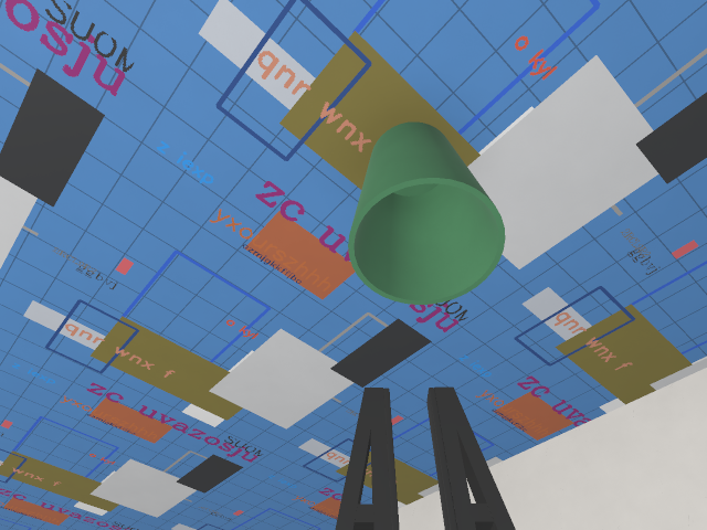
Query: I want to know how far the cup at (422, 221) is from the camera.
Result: 30.2 cm
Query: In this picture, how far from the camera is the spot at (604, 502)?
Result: 57.8 cm
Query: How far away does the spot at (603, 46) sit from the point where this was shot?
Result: 26.4 cm
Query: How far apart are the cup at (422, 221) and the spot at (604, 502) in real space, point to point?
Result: 50.7 cm
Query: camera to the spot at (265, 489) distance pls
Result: 60.0 cm
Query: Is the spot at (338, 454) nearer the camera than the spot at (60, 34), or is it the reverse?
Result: the spot at (60, 34)
